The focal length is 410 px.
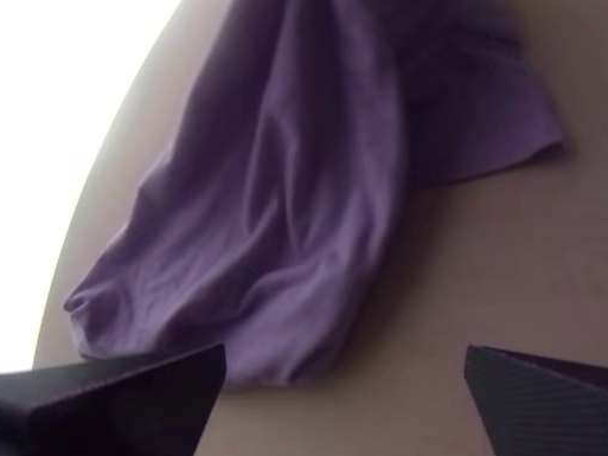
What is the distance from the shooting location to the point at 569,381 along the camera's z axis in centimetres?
5.6

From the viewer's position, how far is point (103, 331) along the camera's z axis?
1.153 feet

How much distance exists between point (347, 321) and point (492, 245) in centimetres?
10.8

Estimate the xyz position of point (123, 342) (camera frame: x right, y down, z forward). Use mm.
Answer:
(-166, 102, 337)

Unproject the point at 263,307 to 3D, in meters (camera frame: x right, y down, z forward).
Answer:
(-0.029, 0.057, 0.290)

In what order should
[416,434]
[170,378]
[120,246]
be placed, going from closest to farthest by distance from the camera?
[170,378] → [416,434] → [120,246]

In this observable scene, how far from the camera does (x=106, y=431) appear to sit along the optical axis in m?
0.06

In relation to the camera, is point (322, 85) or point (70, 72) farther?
point (70, 72)

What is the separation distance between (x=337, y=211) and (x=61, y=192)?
45.4 cm

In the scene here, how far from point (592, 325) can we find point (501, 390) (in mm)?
182

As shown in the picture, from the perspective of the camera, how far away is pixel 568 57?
0.854ft

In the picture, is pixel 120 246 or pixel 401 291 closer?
pixel 401 291

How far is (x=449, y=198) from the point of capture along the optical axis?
270 millimetres

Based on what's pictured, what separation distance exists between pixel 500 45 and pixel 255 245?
255 millimetres

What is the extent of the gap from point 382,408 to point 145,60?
50.3 centimetres

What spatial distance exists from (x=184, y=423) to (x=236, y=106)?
275mm

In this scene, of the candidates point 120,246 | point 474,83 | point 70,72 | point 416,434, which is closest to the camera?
point 416,434

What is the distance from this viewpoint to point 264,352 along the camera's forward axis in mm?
278

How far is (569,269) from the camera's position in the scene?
0.725 ft

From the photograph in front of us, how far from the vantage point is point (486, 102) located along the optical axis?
0.27m

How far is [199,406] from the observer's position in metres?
0.09

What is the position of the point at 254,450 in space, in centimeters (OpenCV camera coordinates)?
(-4.1, 16.6, 27.3)
